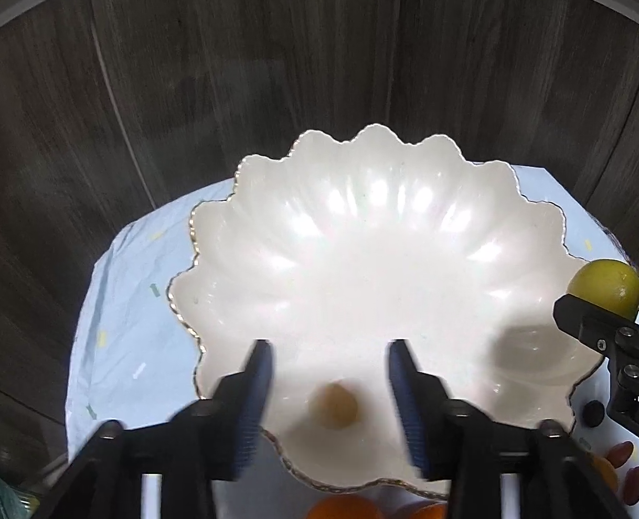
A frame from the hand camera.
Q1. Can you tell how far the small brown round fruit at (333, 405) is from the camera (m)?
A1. 0.182 m

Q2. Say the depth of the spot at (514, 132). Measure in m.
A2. 0.386 m

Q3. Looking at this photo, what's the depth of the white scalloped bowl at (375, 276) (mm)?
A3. 251 mm

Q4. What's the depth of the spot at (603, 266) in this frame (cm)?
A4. 11.2 cm

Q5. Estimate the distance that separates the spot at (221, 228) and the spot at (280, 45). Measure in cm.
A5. 27.5 cm

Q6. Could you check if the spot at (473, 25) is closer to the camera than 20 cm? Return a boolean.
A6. false

